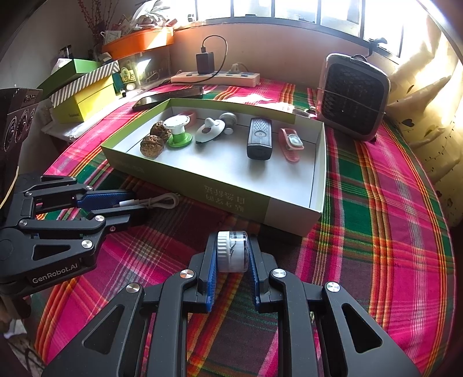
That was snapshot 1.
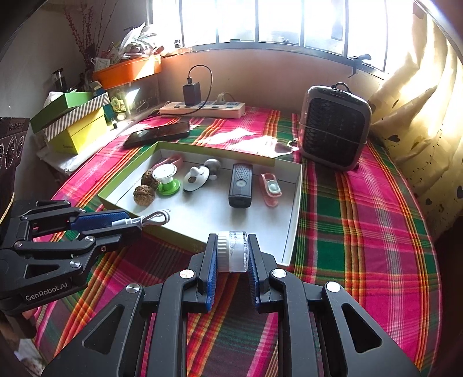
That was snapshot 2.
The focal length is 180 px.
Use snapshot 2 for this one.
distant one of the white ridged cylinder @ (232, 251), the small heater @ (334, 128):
small heater
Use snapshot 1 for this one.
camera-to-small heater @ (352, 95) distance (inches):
7
